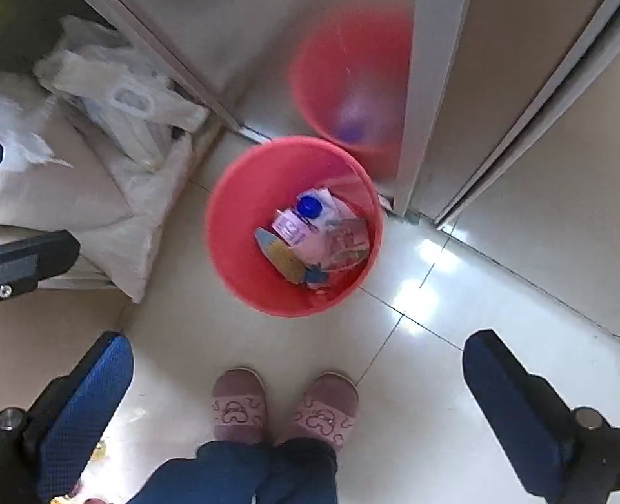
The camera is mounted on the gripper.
Work out how far pixel (410, 293) is from the camera's viewpoint. Report lengths in m. Number only.

0.675

Could you estimate how far pixel (42, 15) is from the camera (m)? Number only.

0.339

Pixel (318, 190) is how far from the camera (m)? Number only.

0.583

camera to pixel (255, 197) distance pls
Report lengths in m. Number only.

0.541

Give me the depth of pixel (313, 447). Report lengths in m. Number only.

0.609

What distance separates pixel (355, 241) from the camera (m)? Number only.

0.608

